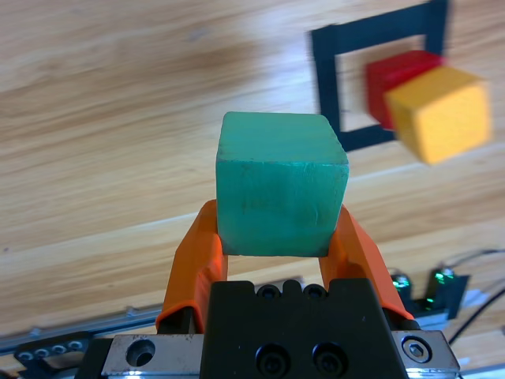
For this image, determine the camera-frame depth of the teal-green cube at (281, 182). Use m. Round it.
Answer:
0.10 m
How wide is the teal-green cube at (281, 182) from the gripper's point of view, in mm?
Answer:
42 mm
